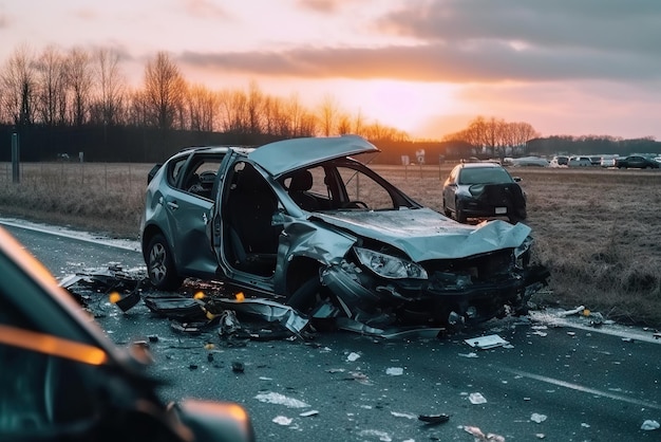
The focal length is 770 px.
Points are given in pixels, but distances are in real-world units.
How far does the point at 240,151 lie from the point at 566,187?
30.9m

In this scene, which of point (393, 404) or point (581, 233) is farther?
point (581, 233)

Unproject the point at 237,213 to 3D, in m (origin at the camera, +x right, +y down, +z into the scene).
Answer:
(-1.02, -0.09, 8.43)

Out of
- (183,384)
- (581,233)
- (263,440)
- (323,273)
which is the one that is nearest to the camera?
(263,440)

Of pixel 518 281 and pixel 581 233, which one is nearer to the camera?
pixel 518 281

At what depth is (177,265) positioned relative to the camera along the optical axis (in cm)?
866

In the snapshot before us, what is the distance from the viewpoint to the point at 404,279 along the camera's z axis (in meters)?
6.42

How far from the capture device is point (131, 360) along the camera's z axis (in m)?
1.32

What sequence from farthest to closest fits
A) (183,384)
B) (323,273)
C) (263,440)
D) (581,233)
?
(581,233) > (323,273) > (183,384) > (263,440)

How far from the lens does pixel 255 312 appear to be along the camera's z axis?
7.24m

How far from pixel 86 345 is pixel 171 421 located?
206mm

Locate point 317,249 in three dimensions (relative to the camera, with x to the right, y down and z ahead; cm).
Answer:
(-12, 25, 689)

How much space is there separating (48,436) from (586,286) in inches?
361

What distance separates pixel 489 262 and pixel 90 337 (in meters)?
6.00

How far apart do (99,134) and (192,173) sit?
6074 cm

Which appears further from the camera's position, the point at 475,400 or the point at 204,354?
the point at 204,354

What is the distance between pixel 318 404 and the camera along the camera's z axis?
17.1ft

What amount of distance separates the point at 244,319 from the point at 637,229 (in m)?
12.0

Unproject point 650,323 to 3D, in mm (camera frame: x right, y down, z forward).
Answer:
(3177, 1010, 7664)

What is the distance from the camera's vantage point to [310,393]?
214 inches

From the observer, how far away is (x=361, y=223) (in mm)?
7094

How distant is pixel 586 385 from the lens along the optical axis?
18.7 feet

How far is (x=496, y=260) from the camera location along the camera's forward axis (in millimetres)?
7086
